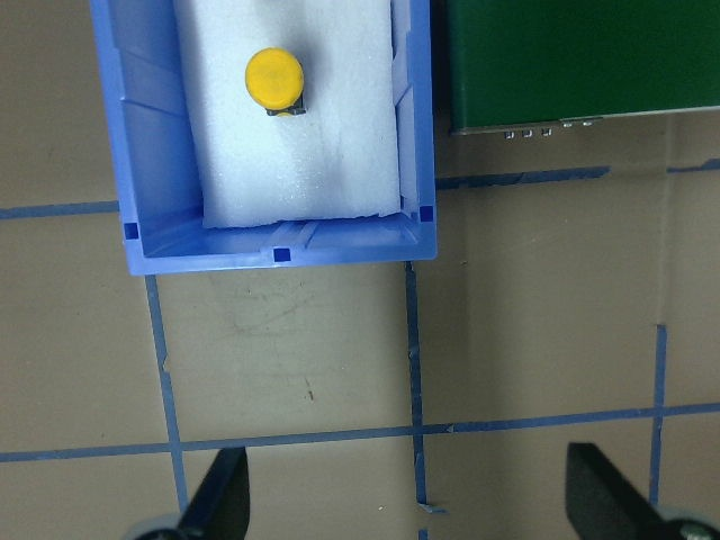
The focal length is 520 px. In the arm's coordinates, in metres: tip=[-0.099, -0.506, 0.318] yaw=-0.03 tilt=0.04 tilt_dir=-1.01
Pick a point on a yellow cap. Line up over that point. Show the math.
Yellow cap: at (273, 73)
Spot straight below the gripper: (370, 281)
Gap right in the image ≈ -0.064 m
Gap up in the image ≈ 0.159 m
Image right, in the arm's axes = (cos(yaw), sin(yaw)) = (cos(-0.03), sin(-0.03)) = (1.000, -0.030)
Image up, in the arm's axes = (-sin(yaw), cos(yaw)) = (0.030, 1.000)
Move = gap right × image right + gap up × image up = -0.064 × (1.000, -0.030) + 0.159 × (0.030, 1.000) = (-0.059, 0.161) m
Goal = tip + move = (-0.099, -0.506) + (-0.059, 0.161) = (-0.158, -0.345) m
Distance to move = √((-0.059)² + 0.161²) = 0.171 m
Lined up already (within 0.02 m)? 0.171 ≥ 0.02, so no
